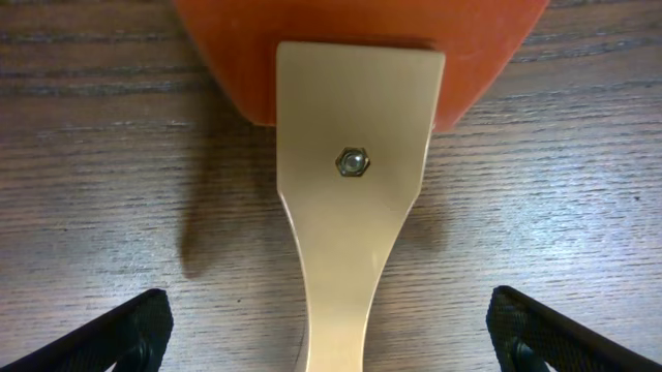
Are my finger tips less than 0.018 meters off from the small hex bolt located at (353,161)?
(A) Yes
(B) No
B

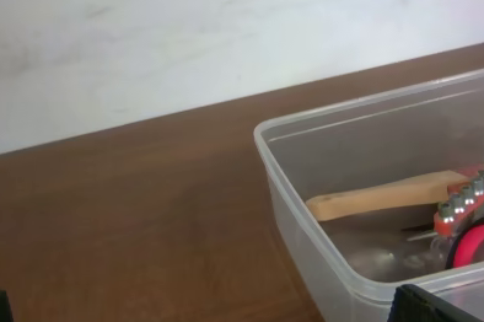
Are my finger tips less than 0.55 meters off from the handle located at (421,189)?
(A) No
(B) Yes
B

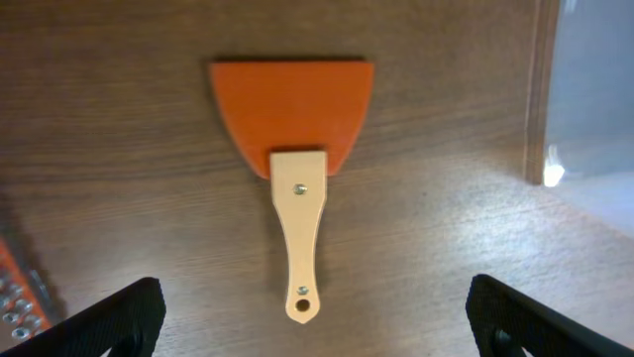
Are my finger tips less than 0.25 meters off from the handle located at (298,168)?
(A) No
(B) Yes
B

